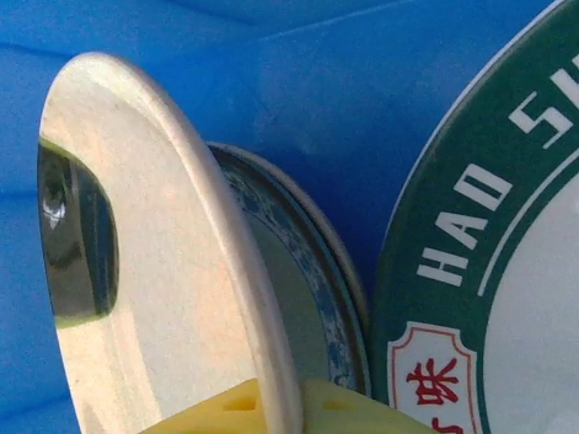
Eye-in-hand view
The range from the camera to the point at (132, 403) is 16.3 centimeters.
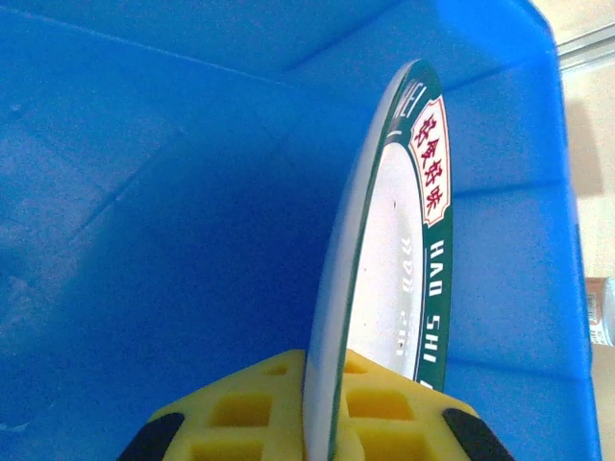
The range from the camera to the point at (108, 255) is 12.3 centimeters.
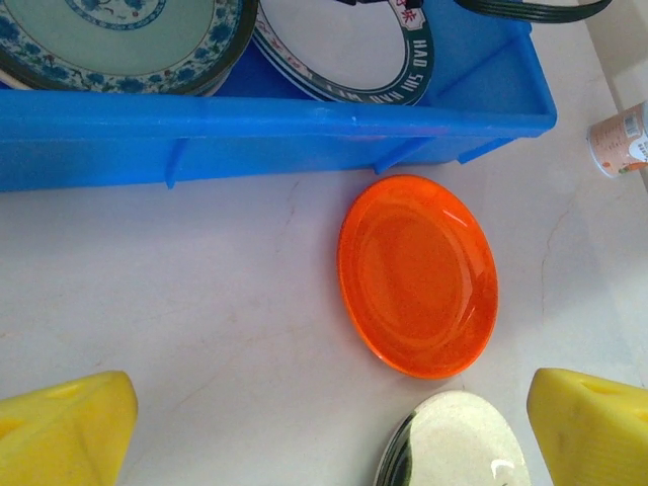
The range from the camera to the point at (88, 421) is 7.8 centimeters.
